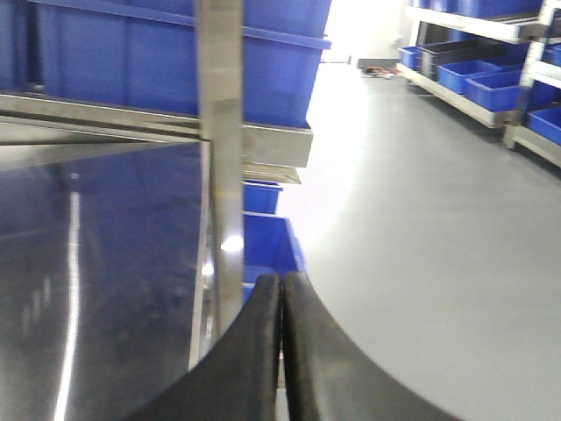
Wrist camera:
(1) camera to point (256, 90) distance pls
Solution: 0.8m.
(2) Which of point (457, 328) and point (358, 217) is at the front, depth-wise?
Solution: Point (457, 328).
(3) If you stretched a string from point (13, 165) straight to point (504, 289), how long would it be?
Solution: 1.6m.
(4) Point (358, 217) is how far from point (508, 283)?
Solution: 0.7m.
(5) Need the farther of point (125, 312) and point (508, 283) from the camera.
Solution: Point (508, 283).
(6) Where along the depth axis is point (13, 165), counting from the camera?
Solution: 0.6m.
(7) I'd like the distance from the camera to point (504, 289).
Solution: 1.6m.
